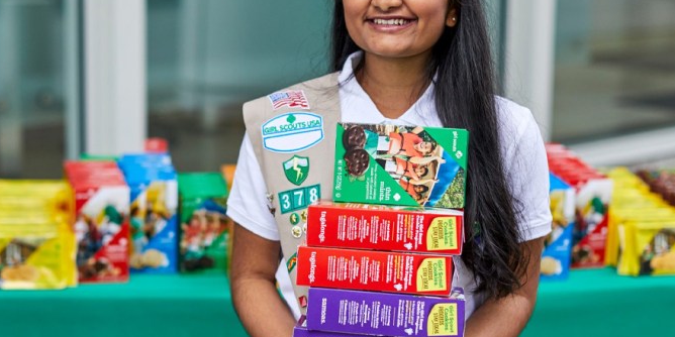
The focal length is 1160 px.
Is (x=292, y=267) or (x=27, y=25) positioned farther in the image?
(x=27, y=25)

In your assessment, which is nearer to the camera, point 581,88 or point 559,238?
point 559,238

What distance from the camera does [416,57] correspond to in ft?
6.20

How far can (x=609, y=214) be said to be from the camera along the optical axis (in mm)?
3180

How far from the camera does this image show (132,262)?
2.99 m

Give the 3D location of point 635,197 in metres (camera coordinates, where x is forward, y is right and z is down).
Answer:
(3.33, 0.85, 0.08)

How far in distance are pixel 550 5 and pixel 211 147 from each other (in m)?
1.76

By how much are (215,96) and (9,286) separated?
230 cm

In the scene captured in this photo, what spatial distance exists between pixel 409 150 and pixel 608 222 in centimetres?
161

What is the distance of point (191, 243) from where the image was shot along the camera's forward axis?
299 centimetres

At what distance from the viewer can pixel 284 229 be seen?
6.08 feet

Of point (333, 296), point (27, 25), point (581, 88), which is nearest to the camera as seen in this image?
point (333, 296)

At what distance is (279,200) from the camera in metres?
1.85

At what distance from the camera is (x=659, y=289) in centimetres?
309

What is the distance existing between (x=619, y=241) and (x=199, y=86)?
7.62 ft

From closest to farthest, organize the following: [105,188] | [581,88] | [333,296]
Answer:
1. [333,296]
2. [105,188]
3. [581,88]

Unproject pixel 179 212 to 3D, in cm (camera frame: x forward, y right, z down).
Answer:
(299, -41, 11)

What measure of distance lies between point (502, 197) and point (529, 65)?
3.85 meters

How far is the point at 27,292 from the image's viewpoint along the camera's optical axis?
2.83 metres

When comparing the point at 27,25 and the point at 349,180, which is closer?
the point at 349,180

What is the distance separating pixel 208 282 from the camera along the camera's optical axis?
2.98m

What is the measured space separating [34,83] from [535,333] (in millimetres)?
2455

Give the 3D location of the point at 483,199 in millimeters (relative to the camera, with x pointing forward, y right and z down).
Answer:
(1788, 224, 47)
